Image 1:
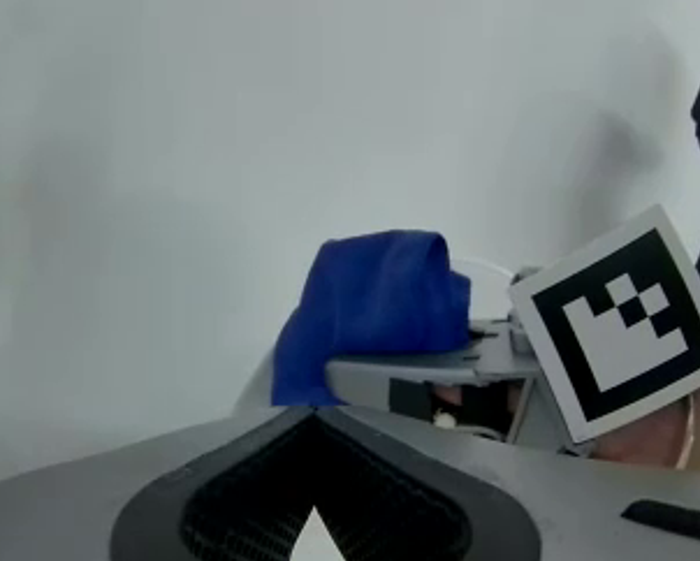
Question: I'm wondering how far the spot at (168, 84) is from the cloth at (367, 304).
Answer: about 0.449 m

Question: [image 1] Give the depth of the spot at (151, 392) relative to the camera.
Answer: about 0.560 m

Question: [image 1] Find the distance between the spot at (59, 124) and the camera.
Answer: about 0.377 m

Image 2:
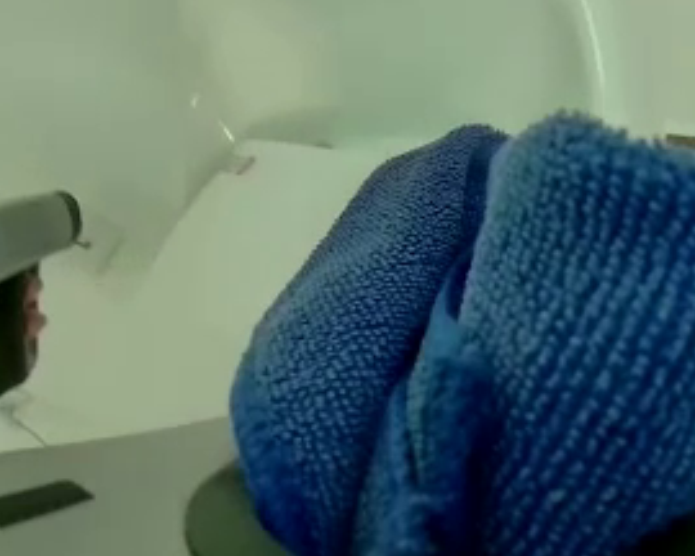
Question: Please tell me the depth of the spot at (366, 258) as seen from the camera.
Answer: about 0.078 m

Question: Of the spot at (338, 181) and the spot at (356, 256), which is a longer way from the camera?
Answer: the spot at (338, 181)

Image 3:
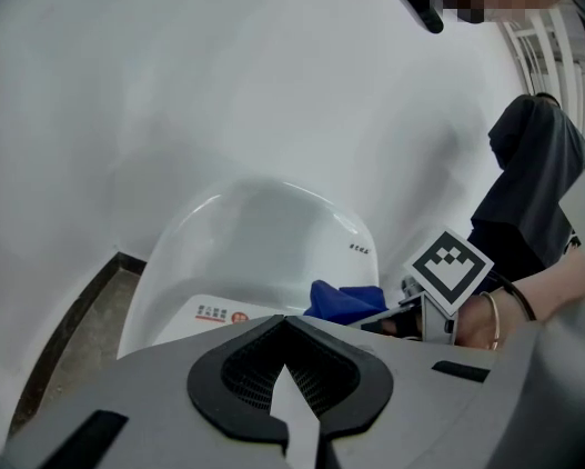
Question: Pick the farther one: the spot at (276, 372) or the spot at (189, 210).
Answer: the spot at (189, 210)

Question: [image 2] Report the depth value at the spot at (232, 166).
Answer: about 0.348 m

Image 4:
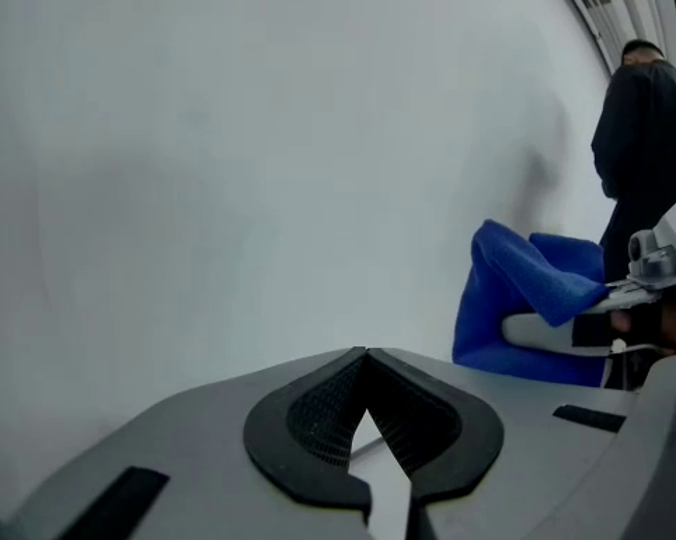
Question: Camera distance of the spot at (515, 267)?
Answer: about 0.098 m

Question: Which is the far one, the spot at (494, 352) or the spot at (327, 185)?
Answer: the spot at (327, 185)

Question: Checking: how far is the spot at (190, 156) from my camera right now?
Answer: about 0.259 m

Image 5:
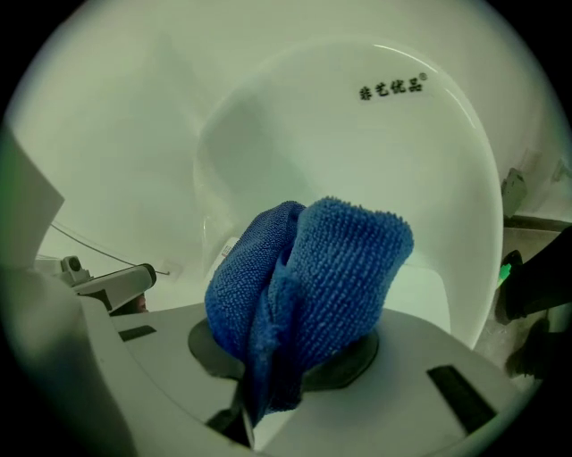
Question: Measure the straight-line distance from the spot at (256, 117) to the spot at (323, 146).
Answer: about 0.076 m

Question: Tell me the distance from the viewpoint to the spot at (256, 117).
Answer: about 0.113 m

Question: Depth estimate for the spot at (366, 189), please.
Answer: about 0.110 m

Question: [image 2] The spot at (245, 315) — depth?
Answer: about 0.273 m

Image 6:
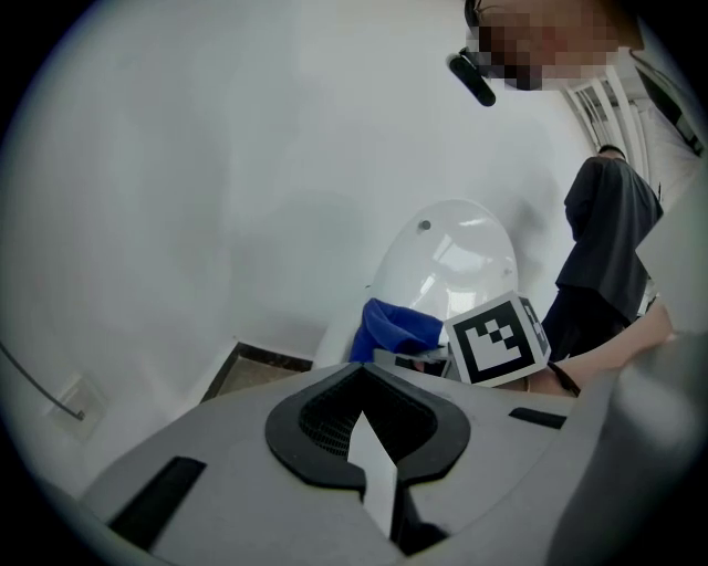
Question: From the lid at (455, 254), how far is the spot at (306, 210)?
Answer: about 0.449 m

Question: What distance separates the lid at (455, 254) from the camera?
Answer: about 0.284 m

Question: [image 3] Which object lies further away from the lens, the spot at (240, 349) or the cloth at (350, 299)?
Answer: the cloth at (350, 299)

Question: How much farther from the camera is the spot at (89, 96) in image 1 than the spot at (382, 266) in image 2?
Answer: 0.303 m

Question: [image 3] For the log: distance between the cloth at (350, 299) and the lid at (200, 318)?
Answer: about 0.178 m

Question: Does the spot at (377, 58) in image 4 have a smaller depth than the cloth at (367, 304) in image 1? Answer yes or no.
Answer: no

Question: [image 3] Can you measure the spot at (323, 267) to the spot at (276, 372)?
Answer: about 0.214 m

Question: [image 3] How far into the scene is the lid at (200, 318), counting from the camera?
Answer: about 0.165 m

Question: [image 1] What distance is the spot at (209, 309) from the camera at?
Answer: about 0.542 m

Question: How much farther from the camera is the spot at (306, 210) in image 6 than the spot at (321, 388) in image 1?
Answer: 0.291 m

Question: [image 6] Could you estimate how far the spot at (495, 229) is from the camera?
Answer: about 0.279 m

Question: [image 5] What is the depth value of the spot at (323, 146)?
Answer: about 0.107 m

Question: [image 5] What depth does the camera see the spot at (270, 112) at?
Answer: about 0.106 m

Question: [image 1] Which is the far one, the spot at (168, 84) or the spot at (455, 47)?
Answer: the spot at (455, 47)

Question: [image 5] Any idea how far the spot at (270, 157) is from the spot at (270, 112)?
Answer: about 0.046 m

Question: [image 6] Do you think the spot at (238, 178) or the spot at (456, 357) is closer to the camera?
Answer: the spot at (456, 357)

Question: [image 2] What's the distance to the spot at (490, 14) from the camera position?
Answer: about 0.156 m

